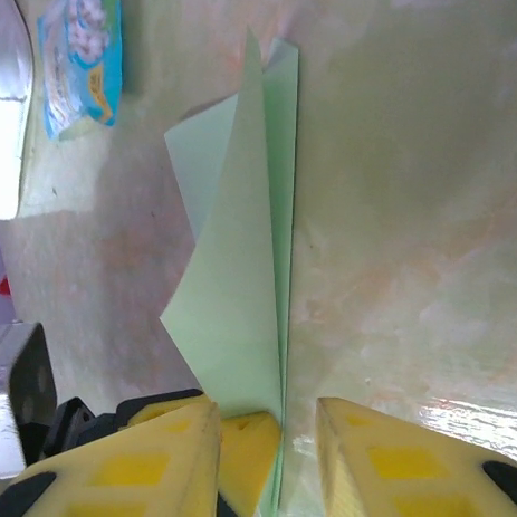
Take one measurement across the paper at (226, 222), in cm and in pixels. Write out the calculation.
Physical span ~ 13.0 cm
Opposite edges: (221, 409), (231, 98)
Apparent span = sqrt((231 - 221)**2 + (409 - 98)**2) = 311 px
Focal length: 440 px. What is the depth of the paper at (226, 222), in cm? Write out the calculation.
Distance from the camera = focal length * physical span / apparent span = 440 * 13.0 / 311 = 18.4 cm
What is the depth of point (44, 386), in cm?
16.4
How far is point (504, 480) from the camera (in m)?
0.059
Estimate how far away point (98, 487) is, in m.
0.062
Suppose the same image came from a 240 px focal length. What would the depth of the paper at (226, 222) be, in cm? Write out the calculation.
Distance from the camera = focal length * physical span / apparent span = 240 * 13.0 / 311 = 10.0 cm
